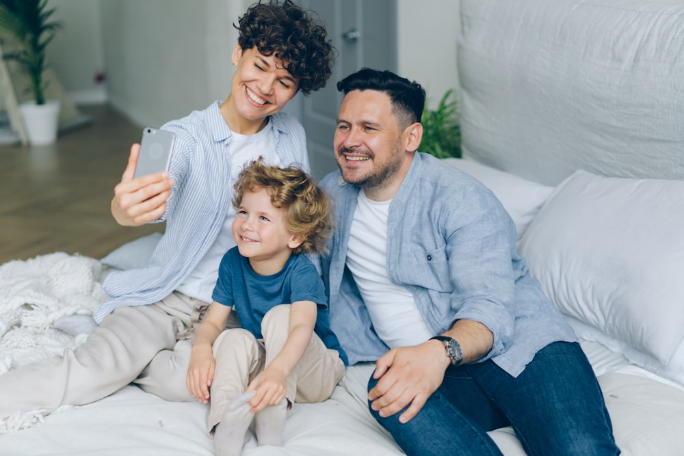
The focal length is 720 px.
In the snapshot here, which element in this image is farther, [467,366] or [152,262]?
[152,262]

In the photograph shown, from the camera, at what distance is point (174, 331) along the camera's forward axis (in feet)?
6.30

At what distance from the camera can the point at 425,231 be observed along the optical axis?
1.84 m

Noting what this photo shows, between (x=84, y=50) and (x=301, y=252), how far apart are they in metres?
6.99

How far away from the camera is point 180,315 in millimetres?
1956

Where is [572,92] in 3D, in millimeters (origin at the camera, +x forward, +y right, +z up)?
(2152, 691, 406)

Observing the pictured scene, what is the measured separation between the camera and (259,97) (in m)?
1.88

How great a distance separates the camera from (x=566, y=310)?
1929mm

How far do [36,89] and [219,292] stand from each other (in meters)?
4.93

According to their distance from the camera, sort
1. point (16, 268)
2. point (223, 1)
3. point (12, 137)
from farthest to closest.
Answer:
point (12, 137) → point (223, 1) → point (16, 268)

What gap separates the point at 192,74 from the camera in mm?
5375

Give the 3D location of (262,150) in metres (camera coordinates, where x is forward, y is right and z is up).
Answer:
(2.03, -0.22, 0.22)

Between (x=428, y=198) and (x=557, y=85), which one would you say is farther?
(x=557, y=85)

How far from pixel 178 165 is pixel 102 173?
351 centimetres

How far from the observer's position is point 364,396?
1801 millimetres

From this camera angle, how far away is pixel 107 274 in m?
2.57

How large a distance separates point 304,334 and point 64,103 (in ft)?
19.4

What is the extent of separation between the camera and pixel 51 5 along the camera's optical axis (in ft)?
24.8

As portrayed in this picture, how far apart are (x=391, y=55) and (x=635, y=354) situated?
2.22 metres

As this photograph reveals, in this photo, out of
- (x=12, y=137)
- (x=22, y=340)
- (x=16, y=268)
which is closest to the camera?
(x=22, y=340)

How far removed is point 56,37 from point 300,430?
731cm

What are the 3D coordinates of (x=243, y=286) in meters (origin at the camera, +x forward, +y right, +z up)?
(1.80, -0.25, -0.15)

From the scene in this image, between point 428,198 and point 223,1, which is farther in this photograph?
point 223,1
